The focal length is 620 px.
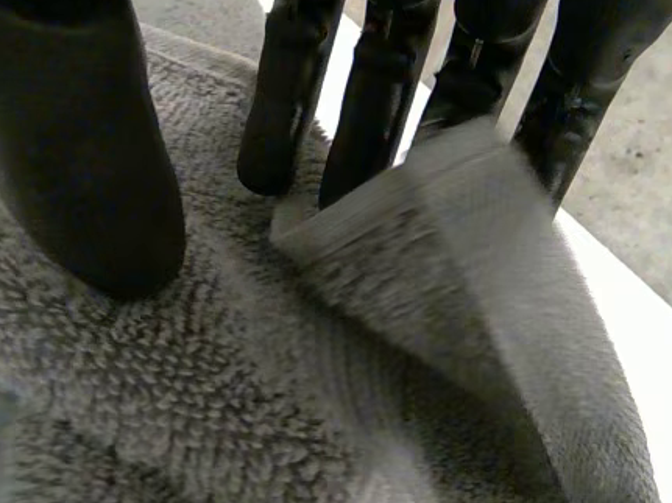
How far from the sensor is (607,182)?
0.577m

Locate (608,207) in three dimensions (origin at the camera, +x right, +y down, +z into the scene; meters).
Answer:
(0.250, -0.040, 0.578)

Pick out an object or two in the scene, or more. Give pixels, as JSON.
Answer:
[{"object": "towel", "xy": [284, 467]}]

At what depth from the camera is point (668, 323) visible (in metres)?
0.528

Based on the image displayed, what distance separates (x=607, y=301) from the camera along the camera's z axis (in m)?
0.495

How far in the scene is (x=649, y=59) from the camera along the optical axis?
54.8 cm

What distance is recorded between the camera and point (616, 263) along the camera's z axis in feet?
1.832

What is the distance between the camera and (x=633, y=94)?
558 mm

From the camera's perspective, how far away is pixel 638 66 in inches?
21.79

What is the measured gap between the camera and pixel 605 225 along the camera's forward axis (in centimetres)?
58.0

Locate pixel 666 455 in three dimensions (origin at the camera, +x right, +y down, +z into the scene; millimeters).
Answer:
(216, 134, 400)

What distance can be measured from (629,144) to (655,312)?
0.498 feet
